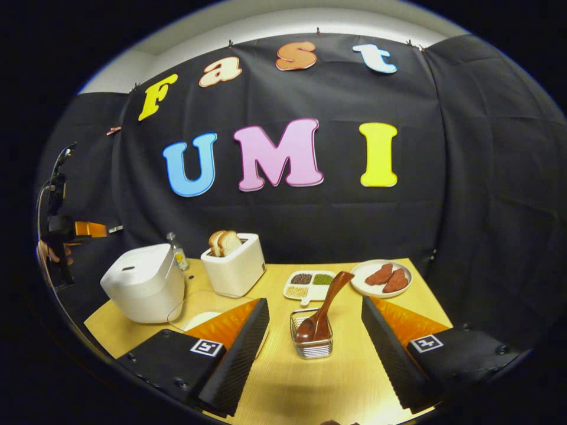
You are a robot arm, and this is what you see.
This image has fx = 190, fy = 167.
the divided dish at (309,283) z-depth (cm): 56
which nearer pixel (278,134) or the toaster at (234,268): toaster at (234,268)
true distance the toaster at (234,268) to pixel (371,120) (cm): 81
measured depth of the wooden spoon at (327,303) (cm): 31
front-most of pixel (365,350), pixel (371,120): pixel (365,350)
